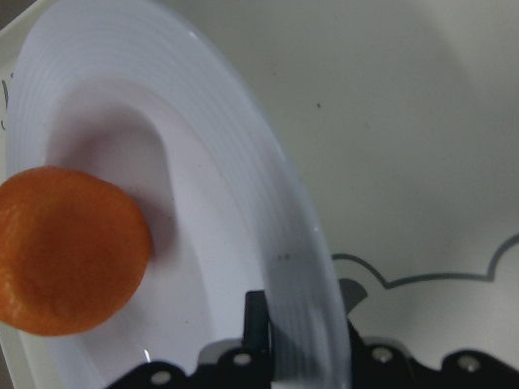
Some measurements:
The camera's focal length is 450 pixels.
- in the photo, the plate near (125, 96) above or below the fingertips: above
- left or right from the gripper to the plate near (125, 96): left
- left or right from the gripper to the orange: left
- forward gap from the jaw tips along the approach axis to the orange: 0.5 inches
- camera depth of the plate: 6.6 inches
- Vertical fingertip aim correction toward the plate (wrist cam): up
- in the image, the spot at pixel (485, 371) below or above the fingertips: below
